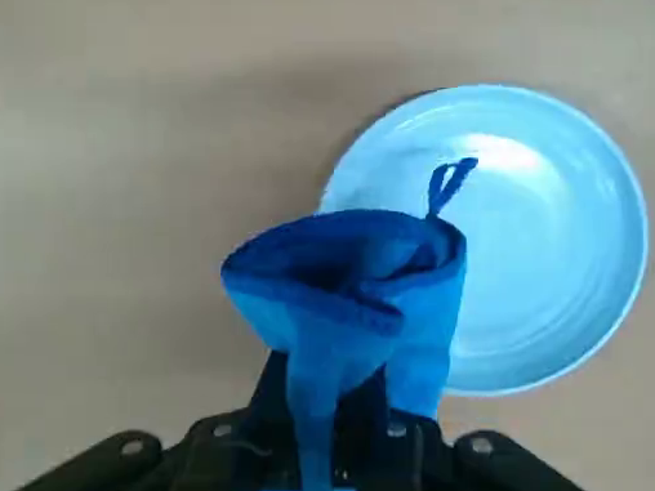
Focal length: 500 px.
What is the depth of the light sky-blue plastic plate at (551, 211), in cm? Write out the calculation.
True size ≈ 19.1 cm
Edges: (413, 100), (592, 352)
Size in pixels = √((592 - 413)² + (352 - 100)²) = 309 px
Distance from the camera = focal length · true size / size in pixels = 500 · 19.1 / 309 = 30.9 cm
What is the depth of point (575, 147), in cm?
29.1
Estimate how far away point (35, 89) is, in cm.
33.4
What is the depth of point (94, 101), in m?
0.331
